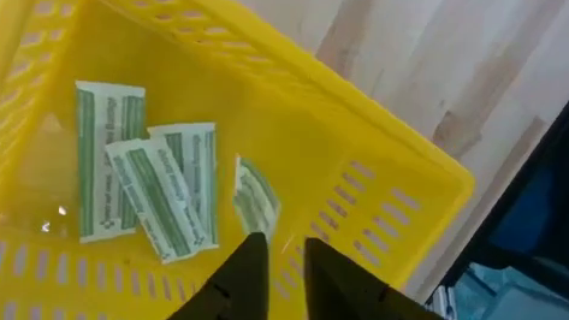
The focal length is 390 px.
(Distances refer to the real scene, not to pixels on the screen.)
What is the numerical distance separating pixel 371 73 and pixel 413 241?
0.247ft

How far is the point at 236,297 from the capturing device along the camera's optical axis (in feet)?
0.223

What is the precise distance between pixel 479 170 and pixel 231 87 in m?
0.179

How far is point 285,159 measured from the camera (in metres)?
0.168

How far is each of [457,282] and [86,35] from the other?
287mm

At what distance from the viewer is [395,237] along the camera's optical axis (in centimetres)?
15.7

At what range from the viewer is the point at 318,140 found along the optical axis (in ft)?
0.562

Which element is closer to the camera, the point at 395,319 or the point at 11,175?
the point at 395,319

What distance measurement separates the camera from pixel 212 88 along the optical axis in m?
0.141

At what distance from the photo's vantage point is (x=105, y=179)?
0.132 metres

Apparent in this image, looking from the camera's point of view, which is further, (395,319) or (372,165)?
(372,165)

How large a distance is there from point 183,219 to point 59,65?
0.223 feet

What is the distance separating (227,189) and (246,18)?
0.290 feet

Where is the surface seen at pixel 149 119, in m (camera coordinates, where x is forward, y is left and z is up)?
(0.134, 0.047, 0.014)

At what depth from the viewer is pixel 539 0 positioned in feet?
0.694

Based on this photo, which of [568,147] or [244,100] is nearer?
[244,100]

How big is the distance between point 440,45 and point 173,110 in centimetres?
13.0

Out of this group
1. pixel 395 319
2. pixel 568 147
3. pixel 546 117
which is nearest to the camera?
pixel 395 319

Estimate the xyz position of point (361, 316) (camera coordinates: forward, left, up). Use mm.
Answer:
(63, -13, -26)

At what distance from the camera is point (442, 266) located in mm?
278

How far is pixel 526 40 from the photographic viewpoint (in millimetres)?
220

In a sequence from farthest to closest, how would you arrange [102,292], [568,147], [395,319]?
[568,147], [102,292], [395,319]

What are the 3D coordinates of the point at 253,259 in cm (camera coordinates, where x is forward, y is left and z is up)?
(8.8, 0.7, -2.3)
